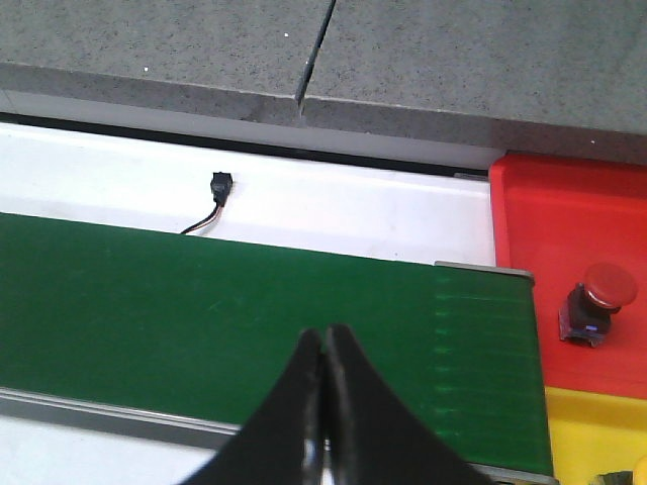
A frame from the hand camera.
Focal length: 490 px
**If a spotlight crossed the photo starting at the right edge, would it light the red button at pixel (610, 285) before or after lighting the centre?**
before

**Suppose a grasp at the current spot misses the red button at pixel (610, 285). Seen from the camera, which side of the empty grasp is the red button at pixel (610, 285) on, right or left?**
right

